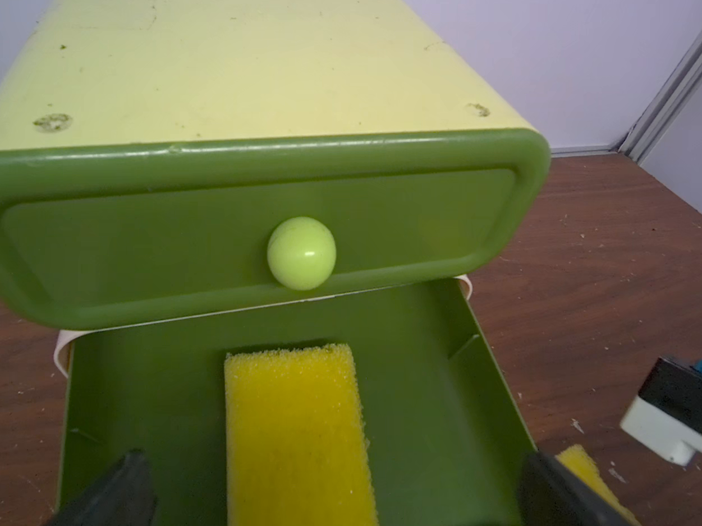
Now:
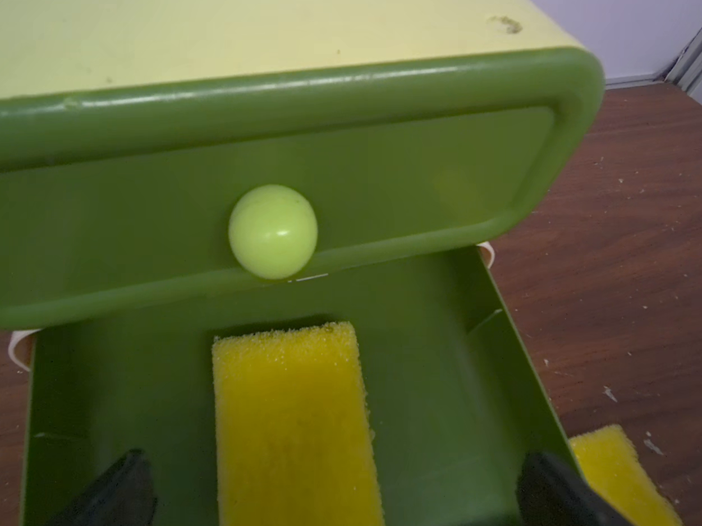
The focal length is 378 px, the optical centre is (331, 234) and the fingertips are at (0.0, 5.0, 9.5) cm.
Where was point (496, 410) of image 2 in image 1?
[474, 428]
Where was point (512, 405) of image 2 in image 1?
[488, 421]
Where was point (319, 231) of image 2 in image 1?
[337, 255]
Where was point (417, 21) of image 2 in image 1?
[411, 103]
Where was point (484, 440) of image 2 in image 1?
[464, 456]
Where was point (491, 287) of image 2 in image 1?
[470, 316]
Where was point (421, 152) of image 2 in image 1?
[413, 196]
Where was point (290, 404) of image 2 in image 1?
[293, 415]
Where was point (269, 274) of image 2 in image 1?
[298, 285]
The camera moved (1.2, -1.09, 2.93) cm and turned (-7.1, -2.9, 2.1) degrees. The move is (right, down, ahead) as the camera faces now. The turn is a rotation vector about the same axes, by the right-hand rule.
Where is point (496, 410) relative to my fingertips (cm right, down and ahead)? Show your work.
Same point in image 1: (474, 428)
Lens distortion: small
Corrected for the turn = (474, 428) rotated by (7.1, 2.9, -2.1) degrees = (494, 370)
Disparity in y = 370 − 410 = -40 px
Pixels from centre = 370 − 234 = 136 px
Depth = (focal length × move down − pixels from centre × move ahead) ÷ disparity = (378 × (-1.09) − 136 × 2.93) ÷ (-40) = (-412.02 − 398.48) ÷ (-40) = -810.5 ÷ (-40) = 20.3 cm
Right of the camera ≈ 8.8 cm
Down from the camera ≈ 8.8 cm
Offset = (right, down, depth) − fingertips = (8.8, 8.8, 20.3) − (0.0, 5.0, 9.5) = (8.8, 3.8, 10.8) cm
Between the fingers? no
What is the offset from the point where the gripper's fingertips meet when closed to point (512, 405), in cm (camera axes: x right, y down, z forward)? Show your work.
Same point in image 1: (488, 421)
Lens distortion: small
Corrected for the turn = (488, 421) rotated by (7.1, 2.9, -2.1) degrees = (508, 363)
Disparity in y = 363 − 405 = -42 px
Pixels from centre = 363 − 234 = 129 px
Depth = (focal length × move down − pixels from centre × move ahead) ÷ disparity = (378 × (-1.09) − 129 × 2.93) ÷ (-42) = (-412.02 − 377.97) ÷ (-42) = -789.99 ÷ (-42) = 18.8 cm
Right of the camera ≈ 9.0 cm
Down from the camera ≈ 7.9 cm
Offset = (right, down, depth) − fingertips = (9.0, 7.9, 18.8) − (0.0, 5.0, 9.5) = (9.0, 2.9, 9.3) cm
Between the fingers? no
